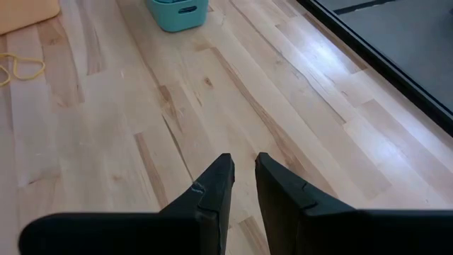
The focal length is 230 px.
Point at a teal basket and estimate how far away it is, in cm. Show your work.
Position in the image: (180, 15)
Endpoints: (153, 15), (206, 15)
Size in pixels = 206 - 153 = 53 px
Physical size ≈ 9.1 cm
Distance = focal length * physical size / size in pixels = 230 * 9.1 / 53 = 39.5 cm
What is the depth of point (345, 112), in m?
0.340
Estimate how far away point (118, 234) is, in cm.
3.4
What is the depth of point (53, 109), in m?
0.308
